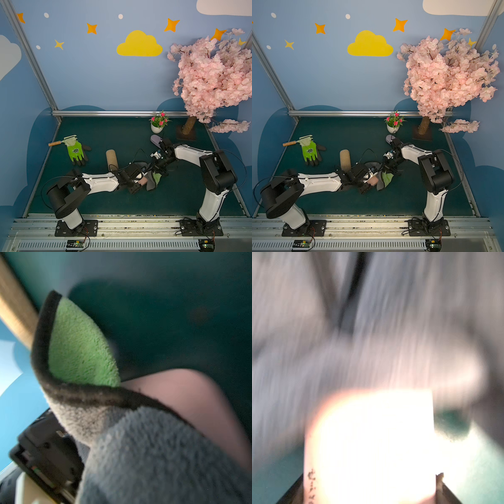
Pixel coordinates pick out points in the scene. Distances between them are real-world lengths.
- spatial distance the point at 338,479 to the point at 490,443: 10.1 cm.
- estimated 3D distance, the point at 476,482 to the point at 486,449: 2.2 cm.
- depth to the point at 490,443: 10.1 cm.
- the point at 484,439 camera range: 10.1 cm.
- the point at 476,482 z-depth: 9.9 cm.
- distance from camera to the point at 338,479: 6.7 cm.
- depth to the point at 480,446: 10.1 cm.
